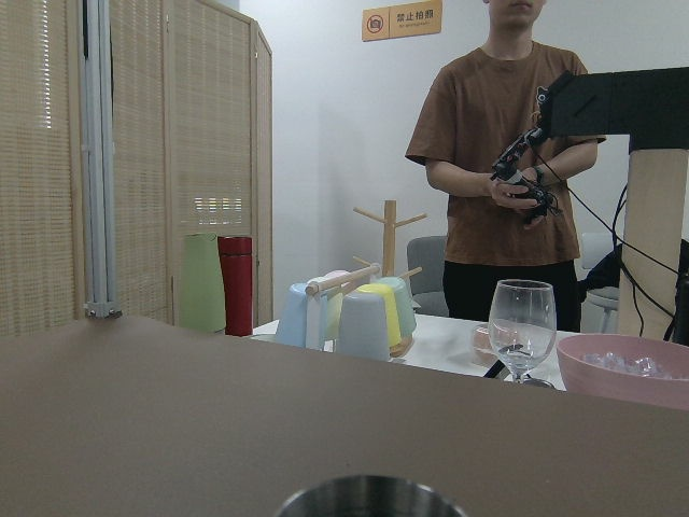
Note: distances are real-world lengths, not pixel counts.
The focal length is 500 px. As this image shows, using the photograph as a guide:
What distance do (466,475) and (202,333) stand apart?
0.441 meters

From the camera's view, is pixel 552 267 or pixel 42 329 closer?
pixel 42 329

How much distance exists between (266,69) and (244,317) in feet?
4.977

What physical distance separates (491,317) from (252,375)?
284 millimetres

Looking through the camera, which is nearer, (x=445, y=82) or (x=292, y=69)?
(x=445, y=82)

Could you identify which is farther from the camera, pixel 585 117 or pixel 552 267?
pixel 552 267

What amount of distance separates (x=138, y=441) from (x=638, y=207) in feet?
3.201

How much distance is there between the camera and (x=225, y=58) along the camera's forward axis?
68.71 inches

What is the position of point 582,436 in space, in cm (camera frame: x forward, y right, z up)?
(40.4, 19.2, -14.2)

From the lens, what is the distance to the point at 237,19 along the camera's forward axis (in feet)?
5.828

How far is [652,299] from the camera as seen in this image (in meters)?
0.971

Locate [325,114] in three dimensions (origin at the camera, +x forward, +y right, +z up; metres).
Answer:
(2.636, -0.103, 0.772)

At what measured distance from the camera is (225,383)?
1.658ft

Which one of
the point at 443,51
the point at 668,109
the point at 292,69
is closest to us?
the point at 668,109

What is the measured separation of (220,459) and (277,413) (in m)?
0.086

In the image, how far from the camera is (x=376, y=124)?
255.0cm

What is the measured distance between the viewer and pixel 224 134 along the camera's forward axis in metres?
1.771

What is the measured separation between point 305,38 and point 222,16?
986mm

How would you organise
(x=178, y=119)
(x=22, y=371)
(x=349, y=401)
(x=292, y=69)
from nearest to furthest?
1. (x=349, y=401)
2. (x=22, y=371)
3. (x=178, y=119)
4. (x=292, y=69)

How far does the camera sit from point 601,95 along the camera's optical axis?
989 mm

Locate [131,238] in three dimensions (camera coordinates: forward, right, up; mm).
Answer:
(1423, -606, 65)

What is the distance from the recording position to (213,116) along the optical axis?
1718mm

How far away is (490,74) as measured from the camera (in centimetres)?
144.6
